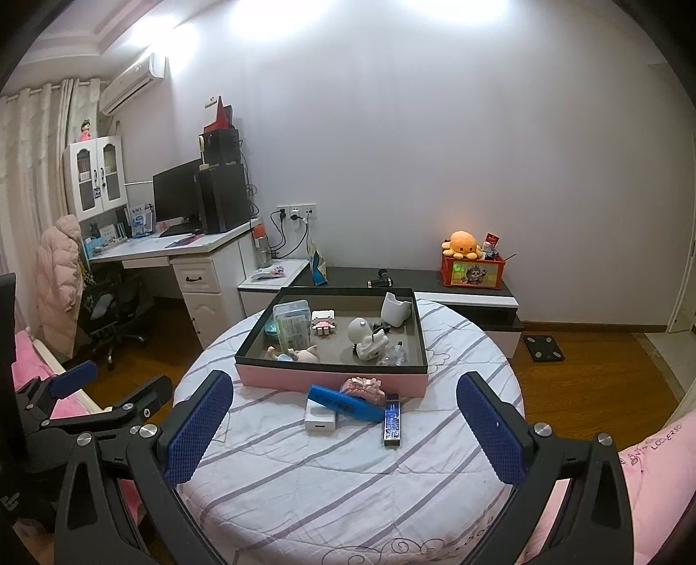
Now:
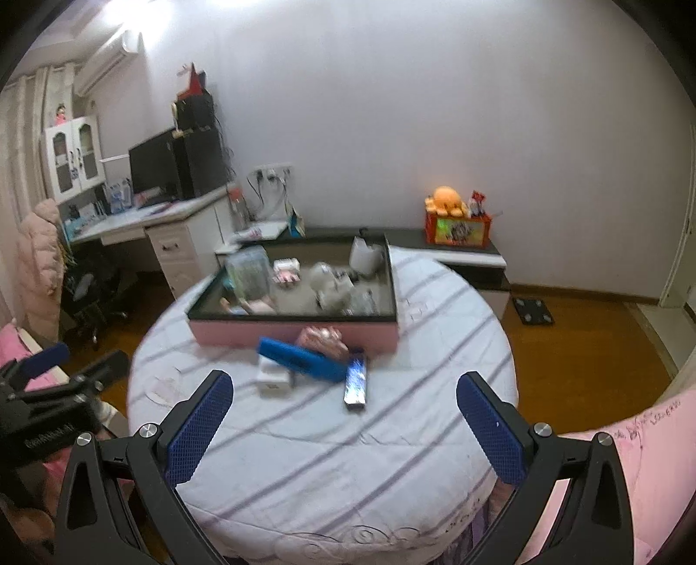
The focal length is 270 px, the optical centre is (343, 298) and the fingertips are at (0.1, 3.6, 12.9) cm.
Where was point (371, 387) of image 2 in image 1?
[404, 427]
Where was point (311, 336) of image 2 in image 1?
[355, 384]
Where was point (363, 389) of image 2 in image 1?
[398, 428]
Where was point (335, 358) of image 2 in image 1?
[374, 402]
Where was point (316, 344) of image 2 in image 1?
[359, 391]
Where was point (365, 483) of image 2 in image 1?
[402, 504]
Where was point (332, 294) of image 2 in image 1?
[369, 345]
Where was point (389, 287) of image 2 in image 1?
[418, 339]
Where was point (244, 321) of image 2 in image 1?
[289, 367]
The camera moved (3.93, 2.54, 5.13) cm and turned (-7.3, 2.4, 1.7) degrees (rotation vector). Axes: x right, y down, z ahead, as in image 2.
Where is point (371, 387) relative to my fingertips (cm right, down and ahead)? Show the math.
Match in image 1: (404, 427)
Lens distortion: too large to triangulate
Depth: about 28.3 cm
Right of the camera: about 3.1 cm
Down from the camera: about 9.8 cm
Offset = (right, down, depth) - fingertips = (3.1, 9.8, 28.3) - (0.1, 3.6, 12.9) = (3.0, 6.2, 15.4) cm
Would closing now pinch that exact spot? no
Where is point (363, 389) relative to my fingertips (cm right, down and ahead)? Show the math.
Match in image 1: (398, 428)
Lens distortion: too large to triangulate
Depth: about 27.0 cm
Right of the camera: about 2.1 cm
Down from the camera: about 9.5 cm
Offset = (right, down, depth) - fingertips = (2.1, 9.5, 27.0) - (0.1, 3.6, 12.9) = (2.0, 5.9, 14.1) cm
Would closing now pinch that exact spot? no
